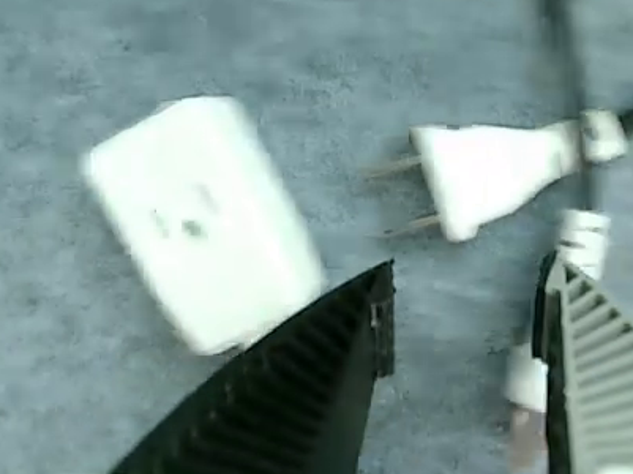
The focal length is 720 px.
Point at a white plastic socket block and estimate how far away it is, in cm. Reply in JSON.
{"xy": [202, 223], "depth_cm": 13.3}
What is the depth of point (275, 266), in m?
0.133
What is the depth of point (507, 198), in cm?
13.6
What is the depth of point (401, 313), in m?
0.150
